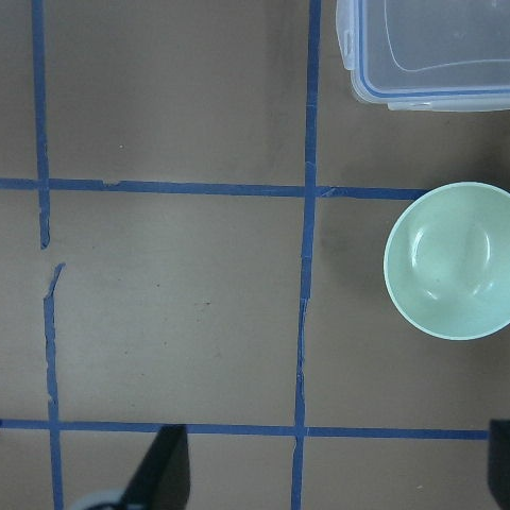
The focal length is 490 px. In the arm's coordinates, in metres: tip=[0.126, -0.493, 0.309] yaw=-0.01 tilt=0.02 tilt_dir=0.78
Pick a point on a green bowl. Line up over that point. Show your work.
Green bowl: at (464, 254)
Going straight down, the gripper lands at: (307, 283)
Gap right in the picture: about 0.149 m
Gap up in the picture: about 0.025 m
Picture right, in the arm's axes = (cos(yaw), sin(yaw)) = (cos(-0.01), sin(-0.01)) = (1.000, -0.010)
Picture up, in the arm's axes = (-sin(yaw), cos(yaw)) = (0.010, 1.000)
Move = gap right * picture right + gap up * picture up = 0.149 * (1.000, -0.010) + 0.025 * (0.010, 1.000) = (0.149, 0.024) m
New position = tip + move = (0.126, -0.493) + (0.149, 0.024) = (0.275, -0.469) m
Distance to move = sqrt(0.149^2 + 0.024^2) = 0.151 m
Lined up before the move (within 0.02 m)? 0.151 >= 0.02, so no
